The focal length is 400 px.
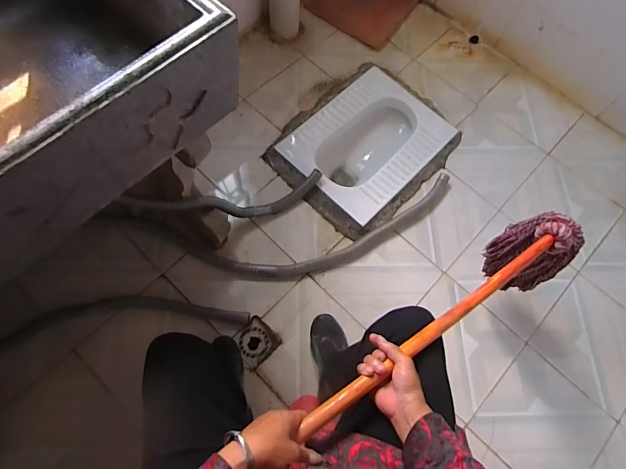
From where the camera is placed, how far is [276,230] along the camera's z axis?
4.109 ft

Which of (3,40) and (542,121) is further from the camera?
(542,121)

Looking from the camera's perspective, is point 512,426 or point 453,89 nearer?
point 512,426

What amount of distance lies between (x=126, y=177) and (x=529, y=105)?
1.44m

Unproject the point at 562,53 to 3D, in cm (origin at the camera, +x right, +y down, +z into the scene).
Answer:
(86.9, -63.2, 138.7)

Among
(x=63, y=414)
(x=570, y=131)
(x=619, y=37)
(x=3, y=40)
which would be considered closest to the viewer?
(x=3, y=40)

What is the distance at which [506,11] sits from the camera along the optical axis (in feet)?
4.68

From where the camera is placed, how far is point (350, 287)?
1202 mm

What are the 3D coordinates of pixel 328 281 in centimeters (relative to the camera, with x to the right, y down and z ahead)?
(4.6, 14.3, 120.1)

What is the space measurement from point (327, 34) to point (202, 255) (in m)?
0.99

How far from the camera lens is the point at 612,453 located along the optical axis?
3.541 feet

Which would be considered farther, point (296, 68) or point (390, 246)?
point (296, 68)

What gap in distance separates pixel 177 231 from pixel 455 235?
0.87 meters

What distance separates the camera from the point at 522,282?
1.02 meters

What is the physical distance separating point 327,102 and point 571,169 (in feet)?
2.89

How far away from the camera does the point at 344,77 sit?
1.49 metres

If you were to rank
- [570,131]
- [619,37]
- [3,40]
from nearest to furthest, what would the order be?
[3,40]
[619,37]
[570,131]

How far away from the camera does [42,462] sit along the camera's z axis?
100.4 centimetres

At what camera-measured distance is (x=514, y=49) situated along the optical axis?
1524mm

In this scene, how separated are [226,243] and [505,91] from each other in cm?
117.8

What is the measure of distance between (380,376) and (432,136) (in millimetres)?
1029

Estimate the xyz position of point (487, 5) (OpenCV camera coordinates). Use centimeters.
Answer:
(64.3, -84.5, 146.4)

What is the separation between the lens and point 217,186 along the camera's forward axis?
1351 millimetres
